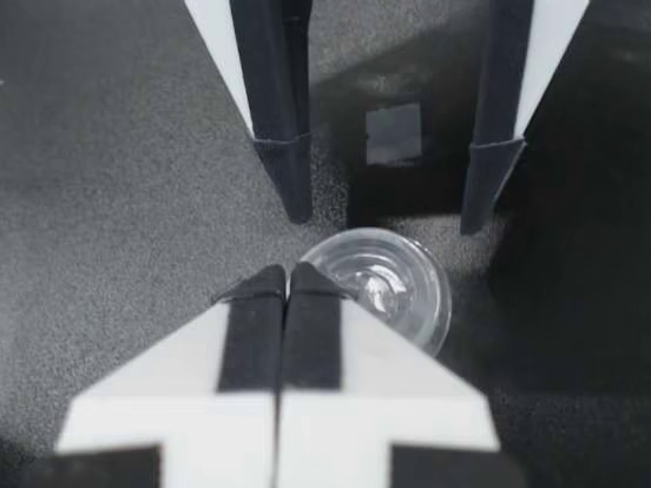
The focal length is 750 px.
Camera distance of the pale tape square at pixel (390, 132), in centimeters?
about 25.5 cm
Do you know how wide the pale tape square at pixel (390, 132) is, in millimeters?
about 19 mm
